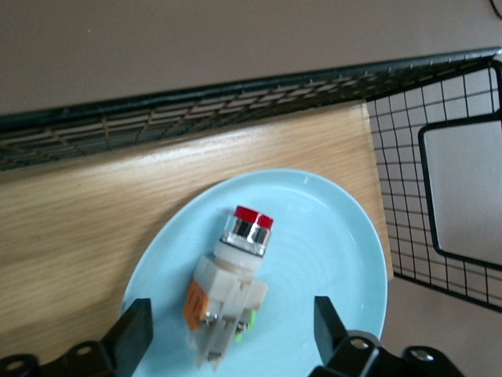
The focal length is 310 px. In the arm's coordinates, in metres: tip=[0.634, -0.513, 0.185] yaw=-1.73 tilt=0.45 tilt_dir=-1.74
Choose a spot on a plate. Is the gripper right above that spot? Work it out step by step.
Plate: at (329, 259)
Spot straight below the gripper: (234, 306)
Gap right in the image ≈ 0.082 m
Gap up in the image ≈ 0.008 m
Image right, in the arm's axes = (cos(yaw), sin(yaw)) = (cos(-1.73), sin(-1.73)) = (-0.159, -0.987)
Image up, in the arm's axes = (-sin(yaw), cos(yaw)) = (0.987, -0.159)
Move = gap right · image right + gap up · image up = 0.082 · (-0.159, -0.987) + 0.008 · (0.987, -0.159) = (-0.005, -0.082) m
New position = tip + move = (0.634, -0.513) + (-0.005, -0.082) = (0.629, -0.595) m
Distance to move = √((-0.005)² + (-0.082)²) = 0.082 m
Lined up (within 0.02 m)? 0.082 ≥ 0.02, so no
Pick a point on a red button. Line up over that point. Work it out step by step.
Red button: at (232, 283)
Spot straight below the gripper: (234, 306)
Gap right in the image ≈ -0.003 m
Gap up in the image ≈ 0.016 m
Image right, in the arm's axes = (cos(yaw), sin(yaw)) = (cos(-1.73), sin(-1.73)) = (-0.159, -0.987)
Image up, in the arm's axes = (-sin(yaw), cos(yaw)) = (0.987, -0.159)
Move = gap right · image right + gap up · image up = -0.003 · (-0.159, -0.987) + 0.016 · (0.987, -0.159) = (0.016, 0.000) m
New position = tip + move = (0.634, -0.513) + (0.016, 0.000) = (0.650, -0.513) m
Distance to move = √(0.016² + 0.000²) = 0.016 m
Lined up before moving (within 0.02 m)? 0.016 < 0.02, so yes
